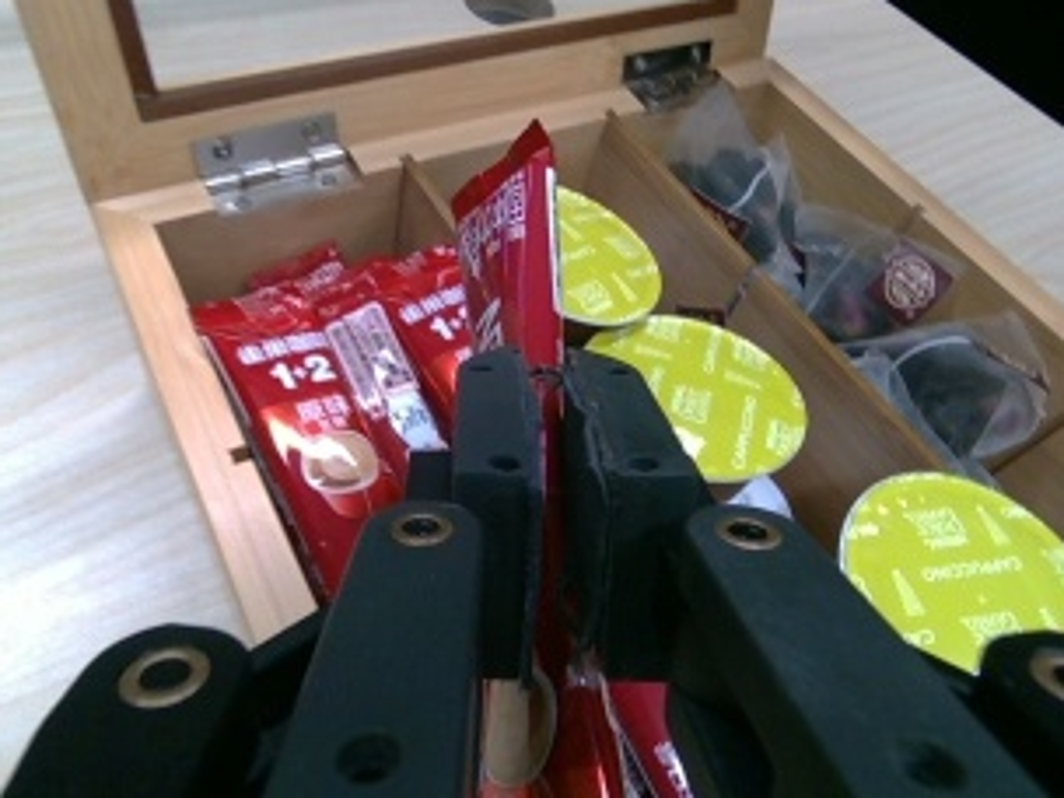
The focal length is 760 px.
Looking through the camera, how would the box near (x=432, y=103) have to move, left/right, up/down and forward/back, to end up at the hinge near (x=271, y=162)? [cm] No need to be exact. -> left 4, then down 2, then back 1
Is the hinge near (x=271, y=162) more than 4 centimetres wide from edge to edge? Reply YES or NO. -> NO
